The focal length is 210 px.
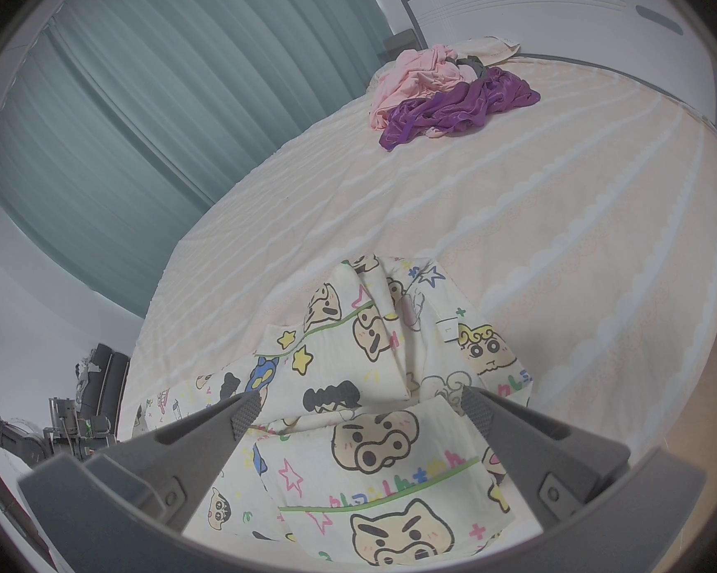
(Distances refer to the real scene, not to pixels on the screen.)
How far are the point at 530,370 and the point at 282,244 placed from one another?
36.3 cm

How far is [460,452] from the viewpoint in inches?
3.44

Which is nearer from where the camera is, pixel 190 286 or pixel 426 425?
pixel 426 425

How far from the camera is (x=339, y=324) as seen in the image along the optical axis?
0.545ft

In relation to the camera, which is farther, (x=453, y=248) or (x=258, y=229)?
(x=258, y=229)

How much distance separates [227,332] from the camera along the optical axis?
0.296 meters

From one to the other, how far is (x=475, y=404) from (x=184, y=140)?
5.780 ft

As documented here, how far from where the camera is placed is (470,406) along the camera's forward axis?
0.274 ft

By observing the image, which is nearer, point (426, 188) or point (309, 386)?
point (309, 386)

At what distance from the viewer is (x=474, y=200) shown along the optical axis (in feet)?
0.694

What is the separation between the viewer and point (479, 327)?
147mm

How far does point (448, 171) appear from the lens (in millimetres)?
256

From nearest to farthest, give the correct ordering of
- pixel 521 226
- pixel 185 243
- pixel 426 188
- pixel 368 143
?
pixel 521 226
pixel 426 188
pixel 368 143
pixel 185 243

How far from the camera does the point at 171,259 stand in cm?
99.7

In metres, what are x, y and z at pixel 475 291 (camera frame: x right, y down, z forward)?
(0.096, 0.004, 0.162)

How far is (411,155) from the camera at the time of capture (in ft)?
1.047

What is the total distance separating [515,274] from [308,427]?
0.711 ft

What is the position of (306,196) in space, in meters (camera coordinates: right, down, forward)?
(-0.108, -0.185, 0.415)

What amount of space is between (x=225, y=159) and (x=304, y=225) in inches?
53.62

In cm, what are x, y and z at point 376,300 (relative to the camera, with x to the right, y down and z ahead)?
(1.3, 1.0, 15.7)

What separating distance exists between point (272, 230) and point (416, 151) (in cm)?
30.8

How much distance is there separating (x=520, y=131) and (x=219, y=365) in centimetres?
57.2

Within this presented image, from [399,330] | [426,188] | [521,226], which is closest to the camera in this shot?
[399,330]
